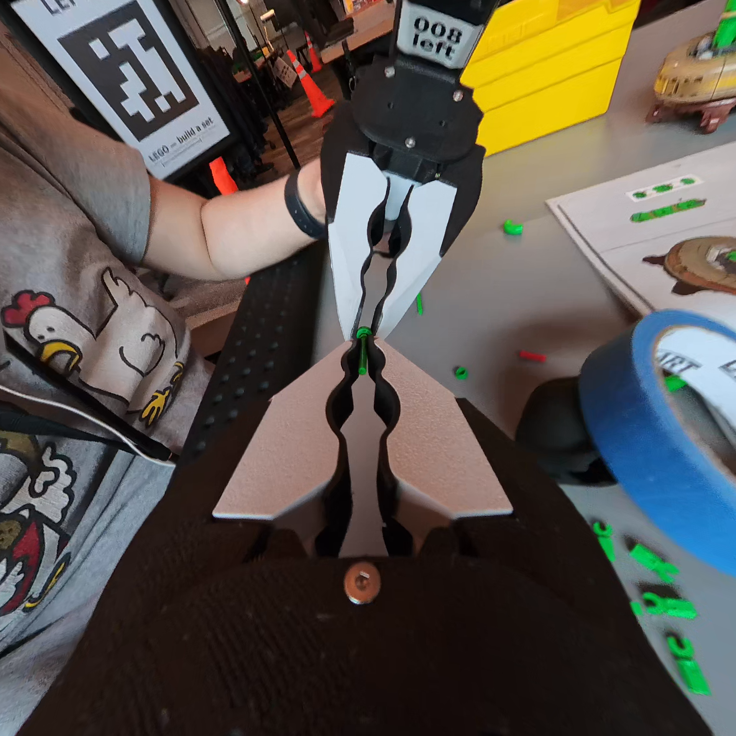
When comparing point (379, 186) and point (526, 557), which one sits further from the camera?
point (379, 186)

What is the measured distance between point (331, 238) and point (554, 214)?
0.784 feet

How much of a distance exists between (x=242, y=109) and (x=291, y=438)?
3579 millimetres

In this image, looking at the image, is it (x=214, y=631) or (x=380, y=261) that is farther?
(x=380, y=261)

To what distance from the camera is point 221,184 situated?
105.7 centimetres

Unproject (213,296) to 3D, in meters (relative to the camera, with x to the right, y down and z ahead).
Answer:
(-0.997, -0.463, 1.991)

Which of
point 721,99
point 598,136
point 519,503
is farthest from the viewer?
point 598,136

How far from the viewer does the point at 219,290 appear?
202.6 centimetres

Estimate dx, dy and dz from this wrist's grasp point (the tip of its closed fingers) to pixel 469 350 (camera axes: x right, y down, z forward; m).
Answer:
(0.076, 0.001, 0.073)

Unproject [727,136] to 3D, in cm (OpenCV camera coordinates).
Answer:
(31.6, -20.3, 27.1)

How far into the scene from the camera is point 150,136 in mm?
621

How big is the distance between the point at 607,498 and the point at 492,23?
0.628m

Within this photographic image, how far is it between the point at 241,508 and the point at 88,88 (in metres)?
0.846

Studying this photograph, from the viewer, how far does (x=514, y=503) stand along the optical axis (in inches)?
2.61

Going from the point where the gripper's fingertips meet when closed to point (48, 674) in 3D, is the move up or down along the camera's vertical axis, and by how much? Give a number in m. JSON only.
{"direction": "down", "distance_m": 0.216}

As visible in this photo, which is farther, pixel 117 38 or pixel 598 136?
pixel 117 38

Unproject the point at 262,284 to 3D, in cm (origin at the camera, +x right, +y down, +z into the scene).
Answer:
(-12.1, -9.6, 35.4)

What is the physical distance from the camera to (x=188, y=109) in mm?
639

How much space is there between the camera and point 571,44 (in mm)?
312

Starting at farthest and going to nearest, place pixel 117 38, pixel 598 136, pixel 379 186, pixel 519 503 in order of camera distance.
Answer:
pixel 117 38
pixel 598 136
pixel 379 186
pixel 519 503

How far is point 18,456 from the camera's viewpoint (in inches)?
7.54

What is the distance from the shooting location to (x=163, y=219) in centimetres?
34.1

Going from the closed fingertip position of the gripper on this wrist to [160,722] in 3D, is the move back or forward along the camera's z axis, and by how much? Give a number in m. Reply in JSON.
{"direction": "back", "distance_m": 0.116}

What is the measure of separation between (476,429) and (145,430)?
0.905ft

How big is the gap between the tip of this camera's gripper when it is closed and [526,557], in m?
0.112

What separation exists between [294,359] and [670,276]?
0.270m

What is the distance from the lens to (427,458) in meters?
0.077
